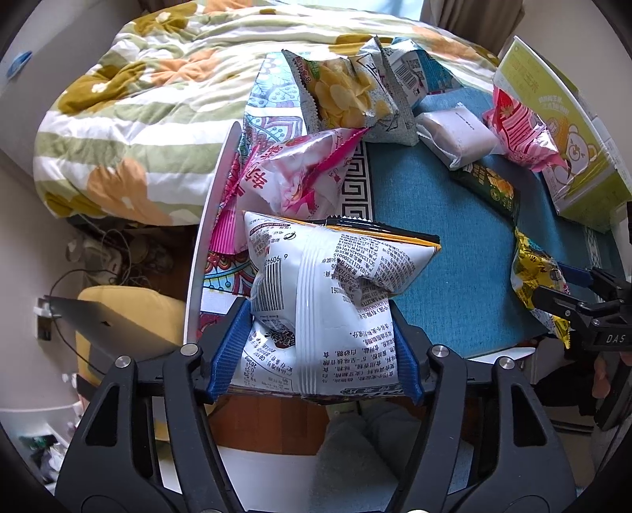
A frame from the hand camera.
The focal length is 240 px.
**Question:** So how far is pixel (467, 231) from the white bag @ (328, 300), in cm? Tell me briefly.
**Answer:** approx 17.4 cm

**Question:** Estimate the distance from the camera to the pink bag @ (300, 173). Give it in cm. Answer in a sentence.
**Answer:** That's 15.5 cm.

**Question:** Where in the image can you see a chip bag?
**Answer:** (343, 94)

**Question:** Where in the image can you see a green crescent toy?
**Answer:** I can't spot any green crescent toy.

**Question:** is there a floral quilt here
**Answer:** Yes.

